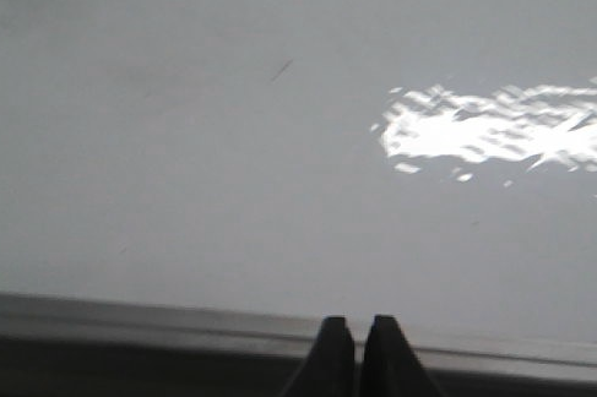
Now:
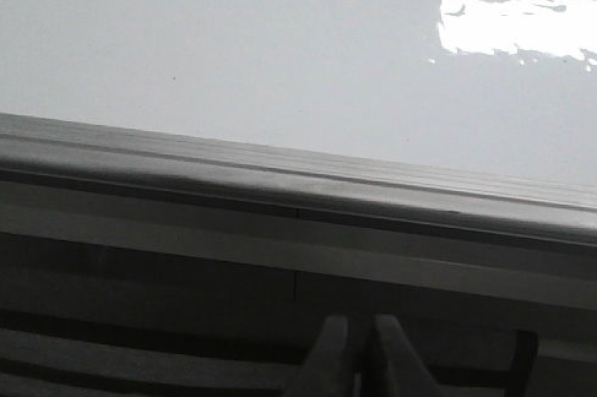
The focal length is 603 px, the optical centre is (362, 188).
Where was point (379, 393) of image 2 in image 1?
on the gripper
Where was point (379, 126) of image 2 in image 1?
[316, 285]
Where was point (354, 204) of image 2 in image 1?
[294, 362]
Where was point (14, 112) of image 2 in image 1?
out of view
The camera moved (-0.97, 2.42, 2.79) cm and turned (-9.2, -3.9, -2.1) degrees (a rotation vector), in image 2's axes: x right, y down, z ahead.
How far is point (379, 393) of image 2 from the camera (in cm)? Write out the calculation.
In image 1: it moves with the camera, so can't triangulate
Depth ≈ 9.0 cm
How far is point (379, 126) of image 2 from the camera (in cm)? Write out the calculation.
In image 1: (316, 285)
Lens distortion: small
Without the rotation = (316, 285) rotated by (9.2, 3.9, 2.1) degrees = (356, 186)
Parallax in y = 186 − 126 = 60 px
Pixels from centre = 186 − 188 = -2 px
Depth = (focal length × move down − pixels from centre × move ahead) ÷ parallax = (603 × 2.42 − (-2) × 2.79) ÷ 60 = (1459.26 − (-5.58)) ÷ 60 = 1464.84 ÷ 60 = 24.4 cm
